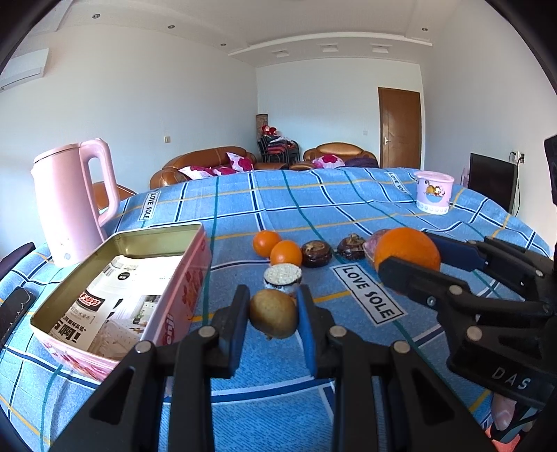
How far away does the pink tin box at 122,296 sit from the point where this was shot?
~19.2 centimeters.
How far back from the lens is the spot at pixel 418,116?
~294.5 centimeters.
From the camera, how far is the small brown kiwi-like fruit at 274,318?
~9.9 centimeters.
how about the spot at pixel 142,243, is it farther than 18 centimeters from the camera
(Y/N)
Y.
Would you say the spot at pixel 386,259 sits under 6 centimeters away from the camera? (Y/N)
N.
